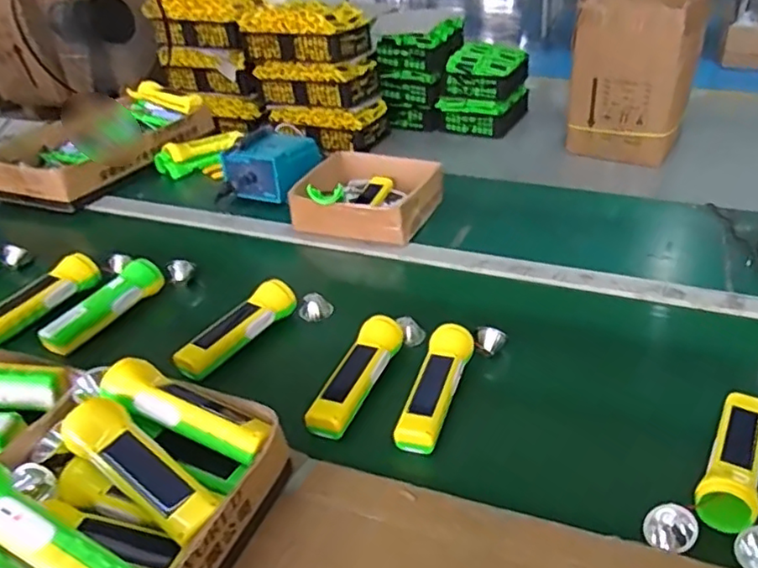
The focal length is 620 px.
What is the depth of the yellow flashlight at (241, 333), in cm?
77.1
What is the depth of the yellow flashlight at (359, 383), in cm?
70.0
